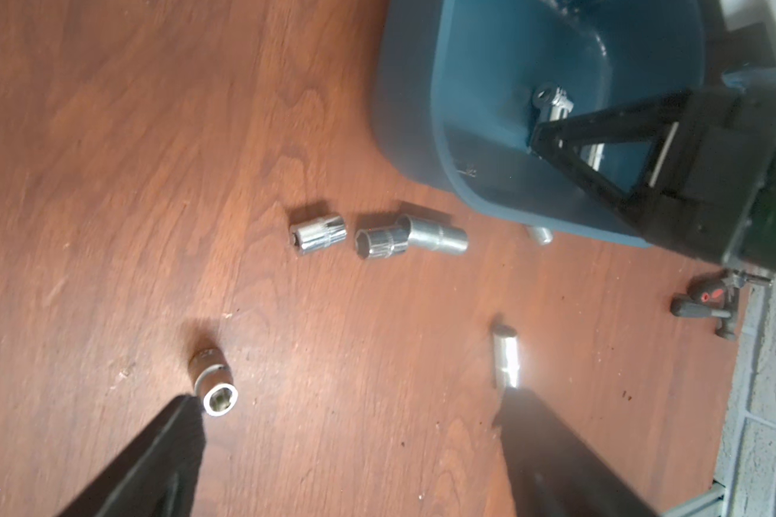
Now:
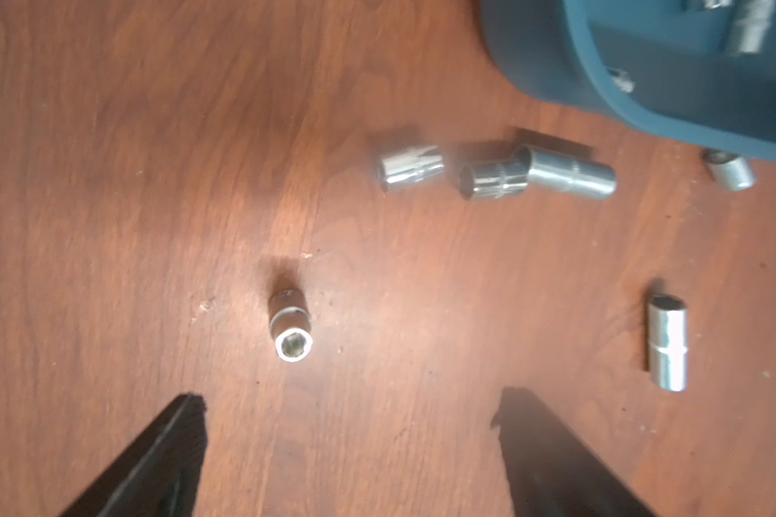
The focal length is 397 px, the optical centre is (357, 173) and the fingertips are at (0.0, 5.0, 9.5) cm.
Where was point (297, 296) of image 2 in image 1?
[218, 355]
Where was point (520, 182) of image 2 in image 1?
[403, 243]
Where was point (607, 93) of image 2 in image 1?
[456, 183]
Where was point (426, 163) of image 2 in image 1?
[332, 230]
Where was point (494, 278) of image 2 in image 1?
[383, 323]
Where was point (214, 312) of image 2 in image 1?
[133, 378]
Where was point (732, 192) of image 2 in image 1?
[540, 245]
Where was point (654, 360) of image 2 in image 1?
[499, 379]
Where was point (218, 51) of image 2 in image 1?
[155, 135]
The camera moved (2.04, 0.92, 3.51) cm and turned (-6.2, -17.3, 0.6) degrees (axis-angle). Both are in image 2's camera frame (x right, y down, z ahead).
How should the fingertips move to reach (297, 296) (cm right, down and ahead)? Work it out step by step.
In image 1: (218, 355)
Lens distortion: small
With the camera's turn undone = (218, 355) rotated by (6.2, 17.3, -0.6) degrees = (348, 298)
Shift in x = 348 - 297 = 51 px
Pixels from centre = 348 - 357 = -9 px
Depth = (focal length × move right - pixels from centre × move ahead) / shift = (397 × 2.04 - (-9) × 3.51) / 51 = (809.88 - (-31.59)) / 51 = 841.47 / 51 = 16.5 cm
Right of the camera ≈ -2.5 cm
Down from the camera ≈ 4.8 cm
Offset = (right, down, depth) - fingertips = (-2.5, 4.8, 16.5) - (0.0, 5.0, 9.5) = (-2.5, -0.2, 7.0) cm
Between the fingers? no
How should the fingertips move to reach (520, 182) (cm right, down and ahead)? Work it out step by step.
In image 1: (403, 243)
Lens distortion: small, but non-square pixels can throw off triangulation
Estimated depth ≈ 17.4 cm
Right of the camera = (x - centre x) × depth / focal length = (520 - 357) × 17.4 / 397 = 7.1 cm
Down from the camera = (y - centre y) × depth / focal length = (182 - 173) × 17.4 / 397 = 0.4 cm
Offset = (right, down, depth) - fingertips = (7.1, 0.4, 17.4) - (0.0, 5.0, 9.5) = (7.1, -4.6, 7.9) cm
Between the fingers? no
